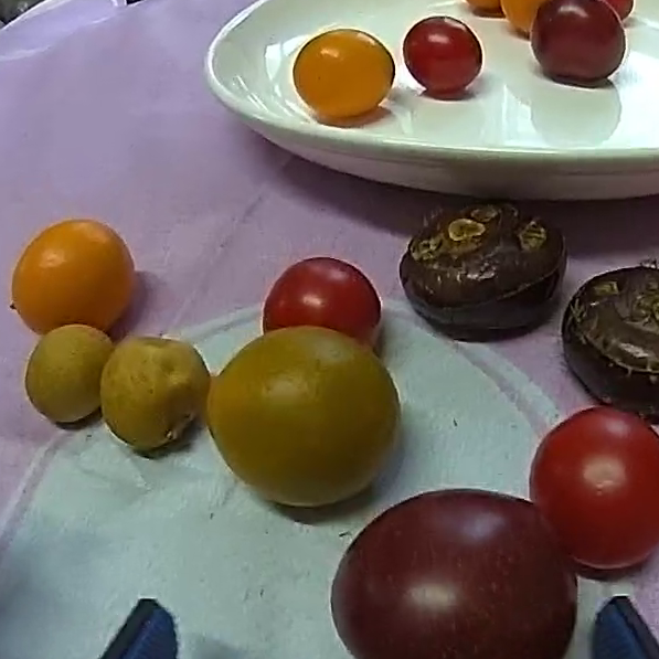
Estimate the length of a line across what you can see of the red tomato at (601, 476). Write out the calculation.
True size ≈ 3.1 cm
Opposite edges: (564, 420), (651, 552)
Size in the image = √((651 − 564)² + (552 − 420)²) = 158 px
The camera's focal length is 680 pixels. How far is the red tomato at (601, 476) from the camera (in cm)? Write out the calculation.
Distance = focal length × true size / size in the image = 680 × 3.1 / 158 = 13.3 cm
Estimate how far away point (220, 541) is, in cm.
15.0
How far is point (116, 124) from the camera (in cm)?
28.8
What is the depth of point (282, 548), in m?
0.147
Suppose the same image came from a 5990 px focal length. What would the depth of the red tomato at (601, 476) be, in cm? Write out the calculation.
Distance = focal length × true size / size in the image = 5990 × 3.1 / 158 = 117.5 cm
